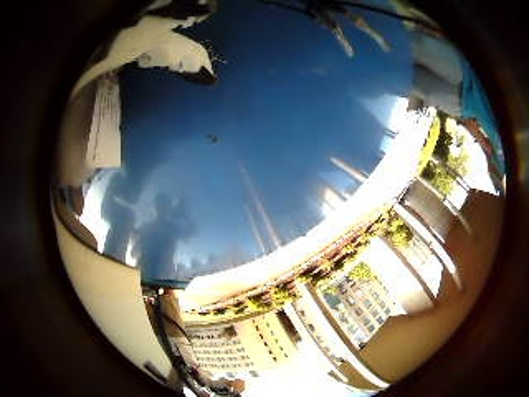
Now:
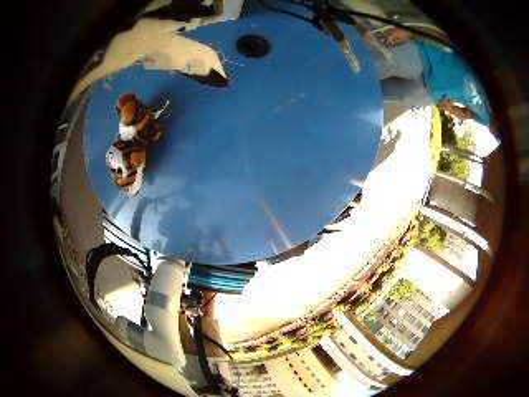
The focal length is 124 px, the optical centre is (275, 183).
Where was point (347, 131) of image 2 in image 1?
[359, 106]
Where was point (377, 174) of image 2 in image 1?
hidden
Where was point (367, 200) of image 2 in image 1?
hidden
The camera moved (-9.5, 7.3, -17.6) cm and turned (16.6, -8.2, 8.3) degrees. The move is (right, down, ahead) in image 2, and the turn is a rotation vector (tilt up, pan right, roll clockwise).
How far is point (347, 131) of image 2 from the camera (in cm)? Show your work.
Same point in image 1: (359, 106)
Lens distortion: too large to triangulate
Depth ≈ 31.0 cm
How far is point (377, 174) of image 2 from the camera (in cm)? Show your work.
Same point in image 1: hidden, so can't triangulate
Depth ≈ 192.1 cm
